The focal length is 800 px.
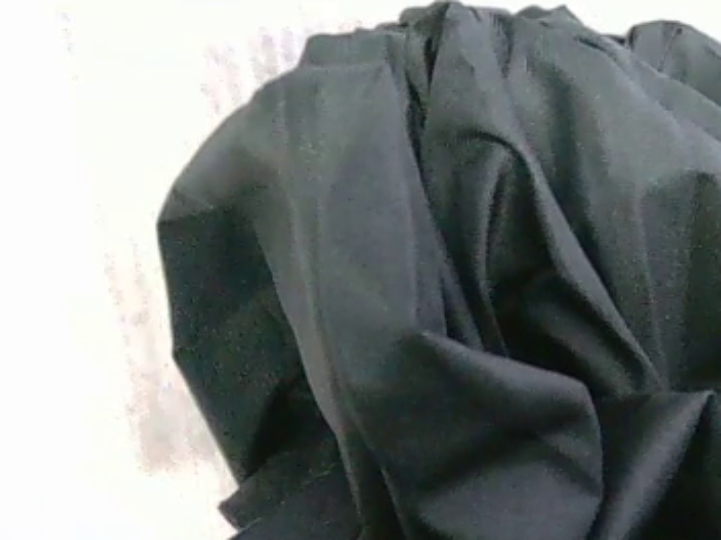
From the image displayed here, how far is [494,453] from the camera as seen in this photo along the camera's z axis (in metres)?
0.074

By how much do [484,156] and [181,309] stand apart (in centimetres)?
5.0

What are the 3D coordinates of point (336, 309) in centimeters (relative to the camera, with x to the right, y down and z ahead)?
(-0.2, 0.4, 7.6)

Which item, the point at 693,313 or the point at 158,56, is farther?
the point at 158,56

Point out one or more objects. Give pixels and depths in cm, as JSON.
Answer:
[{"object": "umbrella", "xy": [531, 291], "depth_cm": 8.1}]

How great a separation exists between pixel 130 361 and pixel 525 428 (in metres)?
0.118

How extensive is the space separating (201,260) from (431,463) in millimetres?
46

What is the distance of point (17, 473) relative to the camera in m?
0.168

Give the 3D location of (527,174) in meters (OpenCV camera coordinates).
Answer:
(0.017, -0.009, 0.079)

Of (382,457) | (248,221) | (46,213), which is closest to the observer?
(382,457)

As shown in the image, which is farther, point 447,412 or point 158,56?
point 158,56

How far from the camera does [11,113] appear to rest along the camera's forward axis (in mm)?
160

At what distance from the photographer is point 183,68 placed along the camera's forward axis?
0.559ft

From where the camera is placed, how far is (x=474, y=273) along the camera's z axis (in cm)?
8.0

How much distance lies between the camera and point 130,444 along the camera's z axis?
17.5 cm

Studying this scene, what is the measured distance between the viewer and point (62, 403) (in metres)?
0.170

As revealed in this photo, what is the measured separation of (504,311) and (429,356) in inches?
0.50

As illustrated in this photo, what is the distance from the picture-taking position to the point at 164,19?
0.551ft
